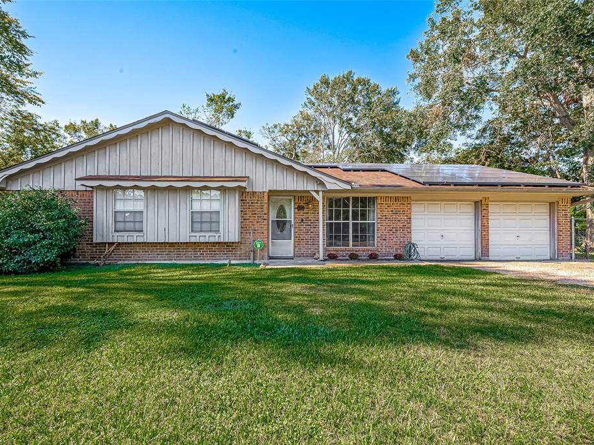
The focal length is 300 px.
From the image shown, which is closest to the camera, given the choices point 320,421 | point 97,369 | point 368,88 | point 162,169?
point 320,421

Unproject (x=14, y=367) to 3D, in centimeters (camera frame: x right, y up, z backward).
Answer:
(-233, -120, -241)

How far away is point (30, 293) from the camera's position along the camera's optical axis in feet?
16.2

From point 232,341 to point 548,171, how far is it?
25823 millimetres

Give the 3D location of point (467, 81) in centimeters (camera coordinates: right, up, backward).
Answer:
(983, 820, -1752)

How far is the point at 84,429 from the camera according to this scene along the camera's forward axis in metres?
1.71

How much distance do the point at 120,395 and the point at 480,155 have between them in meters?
24.8

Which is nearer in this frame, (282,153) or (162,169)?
(162,169)

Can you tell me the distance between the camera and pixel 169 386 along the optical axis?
7.12 feet

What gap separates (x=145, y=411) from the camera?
1.89m

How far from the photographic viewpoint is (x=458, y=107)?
18.0 meters

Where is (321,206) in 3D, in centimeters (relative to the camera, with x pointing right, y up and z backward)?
(79, 51, -965)

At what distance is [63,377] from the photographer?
227cm

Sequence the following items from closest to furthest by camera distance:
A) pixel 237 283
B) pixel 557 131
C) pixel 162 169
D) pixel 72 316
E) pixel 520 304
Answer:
1. pixel 72 316
2. pixel 520 304
3. pixel 237 283
4. pixel 162 169
5. pixel 557 131

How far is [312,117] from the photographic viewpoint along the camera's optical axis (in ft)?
94.8

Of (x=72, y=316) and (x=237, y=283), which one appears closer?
(x=72, y=316)

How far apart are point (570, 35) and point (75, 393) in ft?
62.7

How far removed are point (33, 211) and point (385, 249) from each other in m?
10.8

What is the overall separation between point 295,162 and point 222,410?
826 cm

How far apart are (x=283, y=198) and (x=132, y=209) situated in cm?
492

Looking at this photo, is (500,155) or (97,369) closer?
(97,369)

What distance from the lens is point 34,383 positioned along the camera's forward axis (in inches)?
85.8

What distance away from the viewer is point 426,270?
7798 mm
